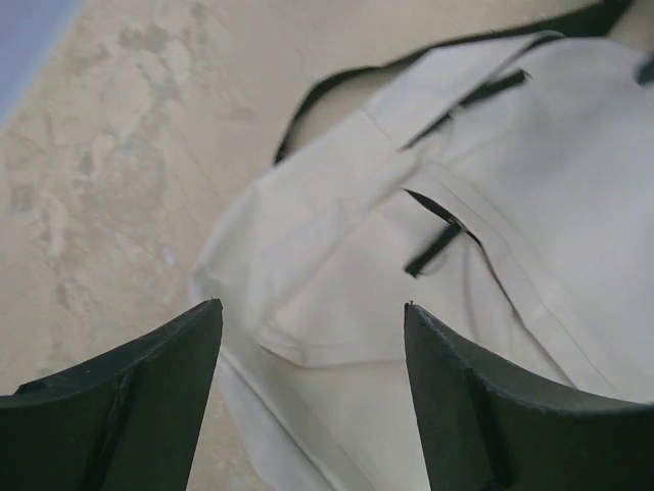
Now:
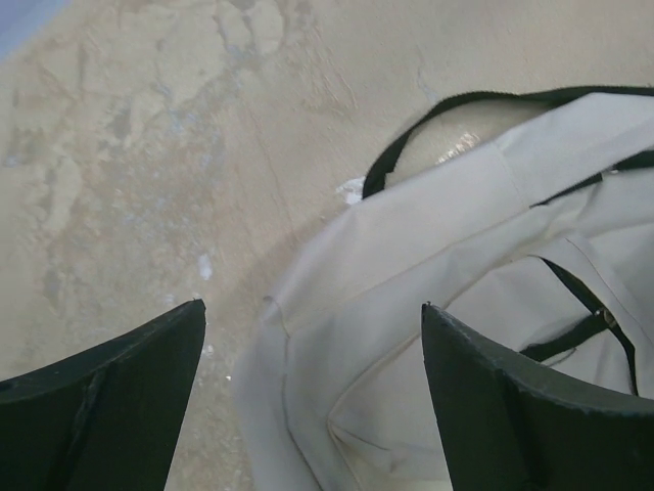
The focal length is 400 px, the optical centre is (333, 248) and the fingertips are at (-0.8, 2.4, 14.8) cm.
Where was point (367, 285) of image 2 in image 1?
[276, 238]
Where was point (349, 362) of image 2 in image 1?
[267, 294]
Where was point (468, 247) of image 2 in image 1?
[353, 193]
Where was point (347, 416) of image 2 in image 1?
[269, 330]
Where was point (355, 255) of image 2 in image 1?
[262, 217]
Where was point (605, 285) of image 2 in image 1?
[460, 201]
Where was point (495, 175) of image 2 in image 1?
[364, 133]
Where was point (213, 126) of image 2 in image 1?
[153, 149]
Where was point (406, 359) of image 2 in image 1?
[311, 286]
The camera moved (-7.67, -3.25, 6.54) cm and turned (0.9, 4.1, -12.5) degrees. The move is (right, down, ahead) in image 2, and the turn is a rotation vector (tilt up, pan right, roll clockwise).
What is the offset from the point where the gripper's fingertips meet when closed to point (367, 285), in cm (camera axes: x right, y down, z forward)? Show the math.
In image 1: (276, 238)
Lens distortion: small
Without the rotation = (276, 238) rotated by (-0.9, -4.1, 12.5) degrees = (250, 229)
Shift in x = 250 - 367 = -117 px
Pixels from centre = 250 - 333 = -83 px
Depth = (focal length · move right - pixels from centre · move ahead) / shift = (400 · (-7.67) - (-83) · 6.54) / (-117) = (-3068 - (-542.82)) / (-117) = -2525.18 / (-117) = 21.6 cm
Right of the camera = (x - centre x) · depth / focal length = (367 - 333) · 21.6 / 400 = 1.8 cm
Down from the camera = (y - centre y) · depth / focal length = (285 - 248) · 21.6 / 400 = 2.0 cm
Offset = (right, down, depth) - fingertips = (1.8, 2.0, 21.6) - (-0.8, 2.4, 14.8) = (2.6, -0.4, 6.8) cm
If I closed now, would that point be between the fingertips? no
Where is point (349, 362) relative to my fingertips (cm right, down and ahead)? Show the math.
In image 1: (267, 294)
Lens distortion: small
Without the rotation = (267, 294) rotated by (-0.9, -4.1, 12.5) degrees = (228, 282)
Shift in x = 228 - 349 = -121 px
Pixels from centre = 228 - 333 = -105 px
Depth = (focal length · move right - pixels from centre · move ahead) / shift = (400 · (-7.67) - (-105) · 6.54) / (-121) = (-3068 - (-686.7)) / (-121) = -2381.3 / (-121) = 19.7 cm
Right of the camera = (x - centre x) · depth / focal length = (349 - 333) · 19.7 / 400 = 0.8 cm
Down from the camera = (y - centre y) · depth / focal length = (362 - 248) · 19.7 / 400 = 5.6 cm
Offset = (right, down, depth) - fingertips = (0.8, 5.6, 19.7) - (-0.8, 2.4, 14.8) = (1.6, 3.2, 4.9) cm
If I closed now, would that point be between the fingertips? no
